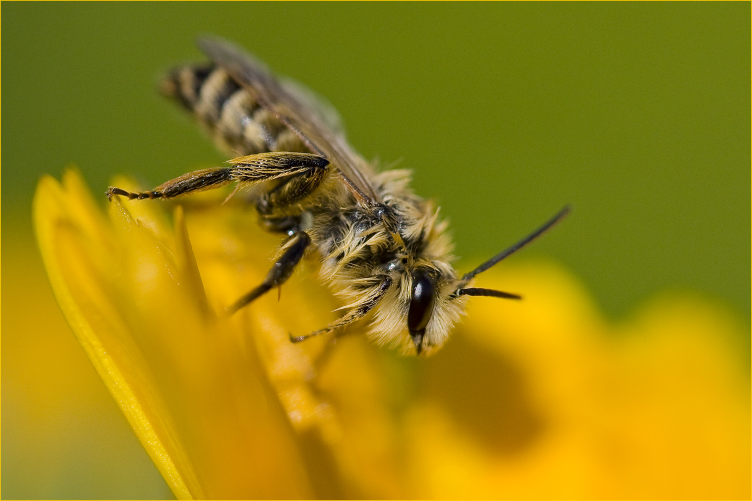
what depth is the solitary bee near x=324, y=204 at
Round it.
roughly 0.03 metres

